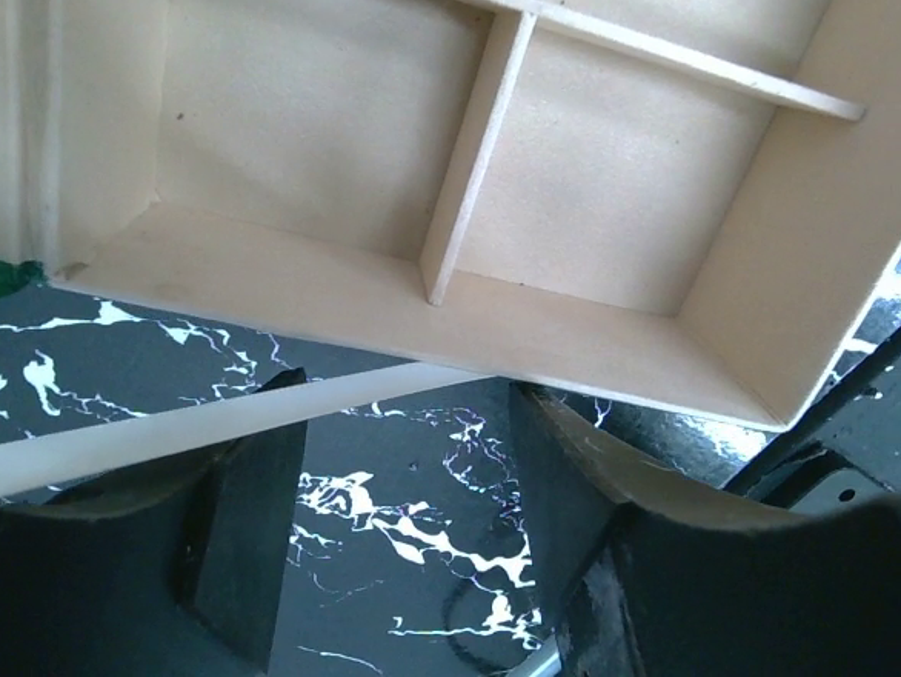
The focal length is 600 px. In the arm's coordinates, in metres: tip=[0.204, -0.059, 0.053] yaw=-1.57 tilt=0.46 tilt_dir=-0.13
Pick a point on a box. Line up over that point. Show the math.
Box: at (537, 160)
Spot straight below the gripper: (404, 325)
Error right in the picture ≈ 0.036 m
Error up in the picture ≈ 0.050 m
Picture right, in the arm's axes = (cos(yaw), sin(yaw)) = (cos(-1.57), sin(-1.57)) = (0.001, -1.000)
Picture up, in the arm's axes = (-sin(yaw), cos(yaw)) = (1.000, 0.001)
Move = error right × picture right + error up × picture up = 0.036 × (0.001, -1.000) + 0.050 × (1.000, 0.001) = (0.050, -0.036) m
Target = tip + move = (0.204, -0.059) + (0.050, -0.036) = (0.254, -0.095) m
Distance to move = √(0.050² + (-0.036)²) = 0.062 m
Lined up before moving (within 0.02 m)? 0.062 ≥ 0.02, so no
